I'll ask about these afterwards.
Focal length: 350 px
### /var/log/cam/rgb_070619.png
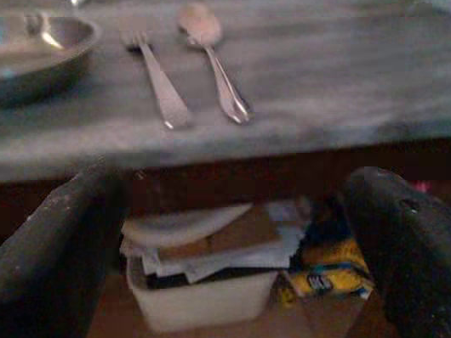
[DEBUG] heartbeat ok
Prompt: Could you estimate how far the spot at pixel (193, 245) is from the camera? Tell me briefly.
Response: Depth: 66.0 cm.

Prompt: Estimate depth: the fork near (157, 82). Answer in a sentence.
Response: I'd estimate 24.2 cm.

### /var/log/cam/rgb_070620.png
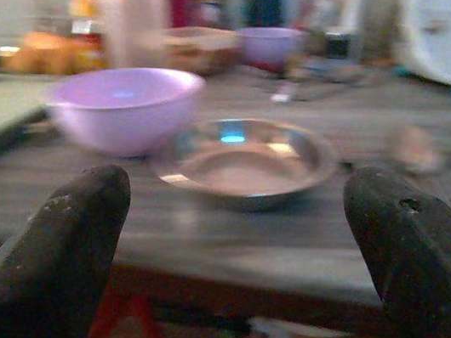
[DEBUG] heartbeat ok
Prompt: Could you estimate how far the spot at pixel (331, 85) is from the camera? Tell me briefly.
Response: About 56.3 cm from the camera.

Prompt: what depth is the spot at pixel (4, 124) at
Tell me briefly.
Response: Looks like 37.8 cm.

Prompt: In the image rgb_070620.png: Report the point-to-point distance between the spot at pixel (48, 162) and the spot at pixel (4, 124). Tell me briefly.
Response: 8.8 cm or so.

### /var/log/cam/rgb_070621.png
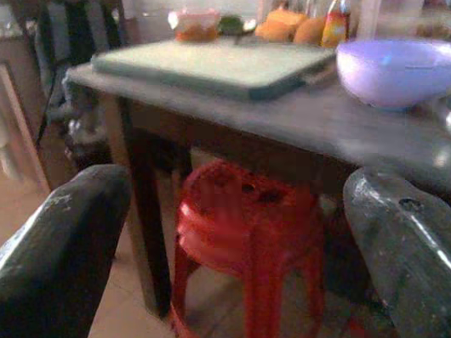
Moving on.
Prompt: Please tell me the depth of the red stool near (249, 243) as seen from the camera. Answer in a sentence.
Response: The depth is 60.0 cm.

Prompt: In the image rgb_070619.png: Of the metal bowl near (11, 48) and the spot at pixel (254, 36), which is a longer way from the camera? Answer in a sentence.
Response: The farther one is the spot at pixel (254, 36).

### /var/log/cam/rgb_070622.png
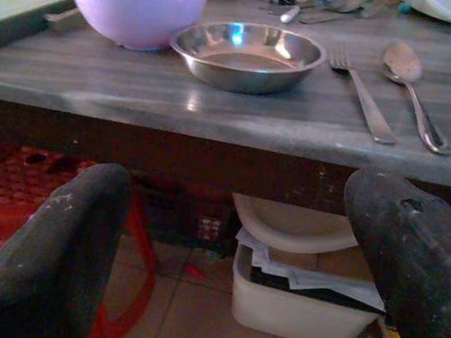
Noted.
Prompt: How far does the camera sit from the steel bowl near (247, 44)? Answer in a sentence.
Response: It's roughly 35.5 cm from the lens.

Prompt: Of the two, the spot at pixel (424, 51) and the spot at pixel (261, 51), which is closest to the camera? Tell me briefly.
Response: Should be the spot at pixel (261, 51).

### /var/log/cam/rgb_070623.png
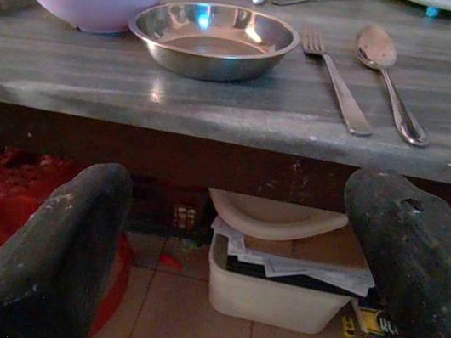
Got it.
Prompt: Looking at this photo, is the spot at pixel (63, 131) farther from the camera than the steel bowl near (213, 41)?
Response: Nope.

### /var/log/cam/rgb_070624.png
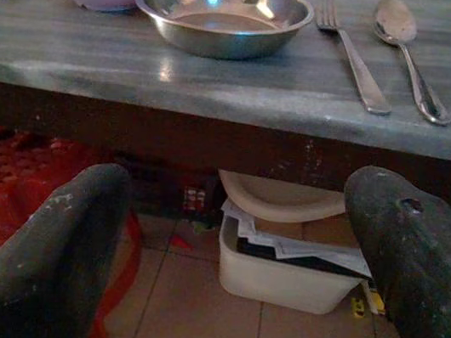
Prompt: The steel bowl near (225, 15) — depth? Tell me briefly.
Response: Around 31.1 cm.

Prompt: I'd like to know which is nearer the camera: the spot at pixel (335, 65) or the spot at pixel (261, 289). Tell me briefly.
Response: The spot at pixel (335, 65), I think.

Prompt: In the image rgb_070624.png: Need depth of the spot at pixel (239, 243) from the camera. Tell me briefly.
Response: Roughly 69.1 cm.

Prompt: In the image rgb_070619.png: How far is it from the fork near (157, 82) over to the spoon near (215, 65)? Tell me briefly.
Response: Roughly 5.4 cm.

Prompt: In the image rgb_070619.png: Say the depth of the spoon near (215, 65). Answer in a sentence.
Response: The depth is 27.1 cm.

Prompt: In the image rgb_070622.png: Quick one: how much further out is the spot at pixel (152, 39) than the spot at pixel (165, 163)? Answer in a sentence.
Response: It's 5.0 cm deeper.

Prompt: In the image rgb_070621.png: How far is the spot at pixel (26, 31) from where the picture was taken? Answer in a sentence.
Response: That's 107.6 cm.

